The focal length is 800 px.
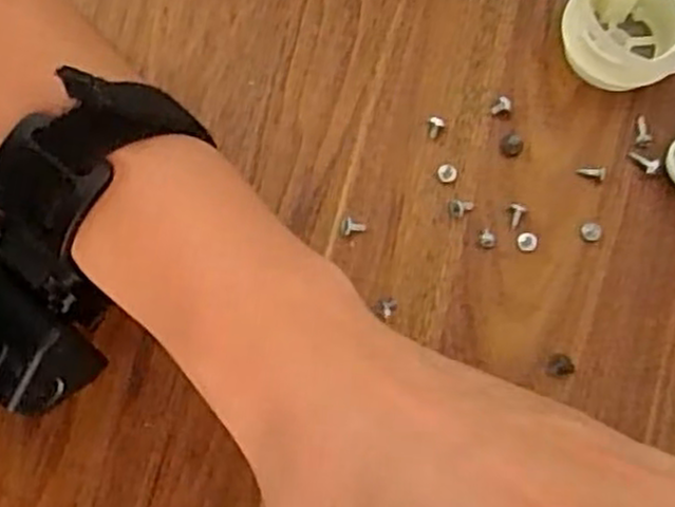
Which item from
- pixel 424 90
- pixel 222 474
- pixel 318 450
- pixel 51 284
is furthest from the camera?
pixel 424 90

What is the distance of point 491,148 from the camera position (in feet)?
1.030

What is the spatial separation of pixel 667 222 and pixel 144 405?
209 mm

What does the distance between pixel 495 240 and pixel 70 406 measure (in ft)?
0.559

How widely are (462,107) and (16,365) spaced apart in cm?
19.0

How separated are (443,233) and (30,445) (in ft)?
0.561

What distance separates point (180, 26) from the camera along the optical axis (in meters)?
0.328

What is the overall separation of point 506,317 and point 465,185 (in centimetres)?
5.3

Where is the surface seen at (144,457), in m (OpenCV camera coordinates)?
(-0.070, 0.073, 0.289)

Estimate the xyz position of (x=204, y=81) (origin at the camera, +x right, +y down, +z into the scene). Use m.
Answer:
(-0.054, -0.070, 0.321)

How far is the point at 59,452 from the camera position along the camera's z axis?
0.289 metres

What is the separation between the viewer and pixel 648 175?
309 millimetres

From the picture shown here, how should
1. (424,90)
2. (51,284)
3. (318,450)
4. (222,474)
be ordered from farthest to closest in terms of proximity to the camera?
(424,90) > (222,474) > (51,284) > (318,450)

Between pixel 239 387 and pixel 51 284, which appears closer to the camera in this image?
pixel 239 387

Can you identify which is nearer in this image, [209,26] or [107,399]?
[107,399]

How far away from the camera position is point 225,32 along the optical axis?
325mm

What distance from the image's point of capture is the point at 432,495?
0.182m

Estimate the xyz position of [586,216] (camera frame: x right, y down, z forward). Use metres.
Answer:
(0.096, -0.015, 0.309)

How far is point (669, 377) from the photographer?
0.963ft

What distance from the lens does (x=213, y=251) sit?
0.725 ft

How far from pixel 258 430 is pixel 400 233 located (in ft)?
0.404

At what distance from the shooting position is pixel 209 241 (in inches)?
8.79

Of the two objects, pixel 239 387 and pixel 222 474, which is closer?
pixel 239 387
